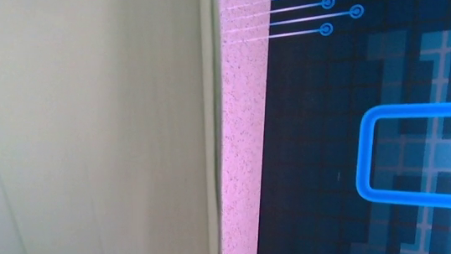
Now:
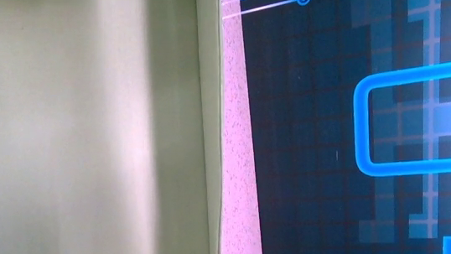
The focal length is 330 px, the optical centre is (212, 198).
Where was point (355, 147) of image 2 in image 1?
[357, 171]
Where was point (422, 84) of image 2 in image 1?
[426, 119]
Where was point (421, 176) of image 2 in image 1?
[416, 207]
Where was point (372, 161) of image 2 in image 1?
[371, 186]
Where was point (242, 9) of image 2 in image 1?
[270, 34]
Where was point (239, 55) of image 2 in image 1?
[260, 73]
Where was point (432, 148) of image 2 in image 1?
[430, 182]
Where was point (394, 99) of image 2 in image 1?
[399, 130]
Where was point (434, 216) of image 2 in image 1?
[426, 249]
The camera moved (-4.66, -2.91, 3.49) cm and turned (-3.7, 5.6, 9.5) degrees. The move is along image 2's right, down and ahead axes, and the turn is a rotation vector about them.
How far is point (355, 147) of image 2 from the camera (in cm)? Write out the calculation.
Match in image 1: (357, 171)
Lens distortion: small
Corrected for the turn = (357, 171) rotated by (3.7, -5.6, -9.5) degrees = (313, 130)
Shift in x = 313 − 355 = -42 px
Pixels from centre = 313 − 212 = 101 px
Depth = (focal length × move right − pixels from centre × move ahead) ÷ shift = (330 × (-4.66) − 101 × 3.49) ÷ (-42) = (-1537.8 − 352.49) ÷ (-42) = -1890.29 ÷ (-42) = 45.0 cm
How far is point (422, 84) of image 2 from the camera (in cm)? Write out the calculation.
Match in image 1: (426, 119)
Lens distortion: small
Corrected for the turn = (426, 119) rotated by (3.7, -5.6, -9.5) degrees = (370, 70)
Shift in x = 370 − 422 = -52 px
Pixels from centre = 370 − 212 = 158 px
Depth = (focal length × move right − pixels from centre × move ahead) ÷ shift = (330 × (-4.66) − 158 × 3.49) ÷ (-52) = (-1537.8 − 551.42) ÷ (-52) = -2089.22 ÷ (-52) = 40.2 cm
